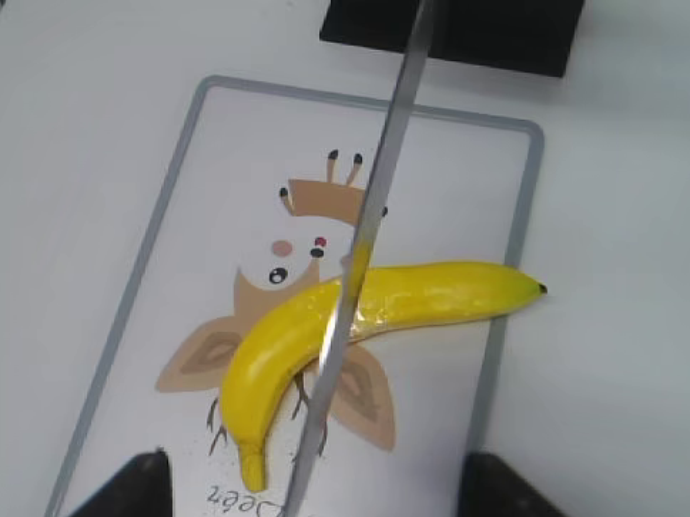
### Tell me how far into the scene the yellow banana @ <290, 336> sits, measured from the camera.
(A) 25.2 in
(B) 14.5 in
(B)

